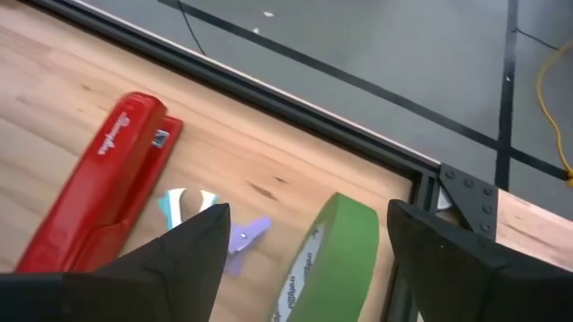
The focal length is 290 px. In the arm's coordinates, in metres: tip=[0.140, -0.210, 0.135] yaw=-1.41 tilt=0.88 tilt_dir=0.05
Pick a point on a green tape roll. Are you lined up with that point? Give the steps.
Green tape roll: pixel (330, 260)
Spot straight below the gripper: (271, 274)
Offset right in the picture ≈ 0.016 m
Offset up in the picture ≈ -0.011 m, ignoring height (the point only appears above the landing spot because of the viewpoint)
Picture right, in the arm's axes = (cos(yaw), sin(yaw)) = (cos(-1.41), sin(-1.41)) = (0.160, -0.987)
Picture up, in the arm's axes = (-sin(yaw), cos(yaw)) = (0.987, 0.160)
Move = offset right × picture right + offset up × picture up = 0.016 × (0.160, -0.987) + (-0.011) × (0.987, 0.160) = (-0.008, -0.018) m
Target = tip + move = (0.140, -0.210) + (-0.008, -0.018) = (0.132, -0.228) m
Distance to move = √((-0.008)² + (-0.018)²) = 0.01970 m
Lined up (within 0.02 m)? 0.01970 < 0.02, so yes
